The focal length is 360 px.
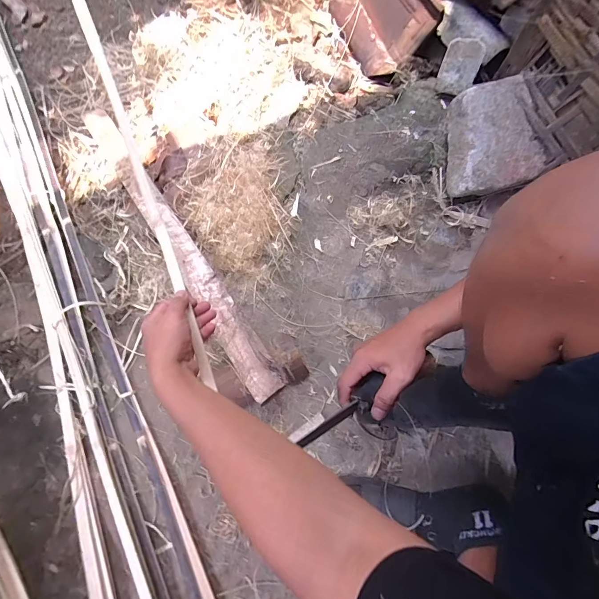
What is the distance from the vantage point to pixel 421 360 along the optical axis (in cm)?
46.1

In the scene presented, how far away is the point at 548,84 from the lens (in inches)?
24.78

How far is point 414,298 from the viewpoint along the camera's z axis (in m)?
0.69

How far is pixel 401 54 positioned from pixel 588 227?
33.83 inches

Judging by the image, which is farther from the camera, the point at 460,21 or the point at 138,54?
the point at 138,54

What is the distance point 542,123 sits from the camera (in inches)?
25.79

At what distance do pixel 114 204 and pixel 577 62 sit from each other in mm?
901

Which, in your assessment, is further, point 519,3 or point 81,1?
point 519,3

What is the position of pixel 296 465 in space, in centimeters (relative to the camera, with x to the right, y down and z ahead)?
(-0.4, 14.9, 33.7)

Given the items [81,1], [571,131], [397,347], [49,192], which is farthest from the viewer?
[49,192]

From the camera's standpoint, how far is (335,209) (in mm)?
743

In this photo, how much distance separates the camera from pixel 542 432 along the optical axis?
0.52 m

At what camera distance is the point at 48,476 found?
2.009 ft

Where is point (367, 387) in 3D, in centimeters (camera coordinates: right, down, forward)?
(8.8, 11.3, 48.5)

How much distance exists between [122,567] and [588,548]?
622 millimetres

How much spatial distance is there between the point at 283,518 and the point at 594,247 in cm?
27.5

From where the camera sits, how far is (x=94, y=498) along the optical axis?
0.59 m

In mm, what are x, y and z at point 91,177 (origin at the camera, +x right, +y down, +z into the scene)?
(-484, -285, 787)

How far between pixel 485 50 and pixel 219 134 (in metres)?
0.59

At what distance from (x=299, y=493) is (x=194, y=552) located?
15.78 inches

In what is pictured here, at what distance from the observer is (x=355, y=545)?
0.27 meters

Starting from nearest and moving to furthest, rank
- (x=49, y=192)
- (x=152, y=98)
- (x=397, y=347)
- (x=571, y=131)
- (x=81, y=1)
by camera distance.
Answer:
(x=397, y=347), (x=81, y=1), (x=571, y=131), (x=49, y=192), (x=152, y=98)

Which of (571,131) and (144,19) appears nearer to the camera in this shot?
(571,131)
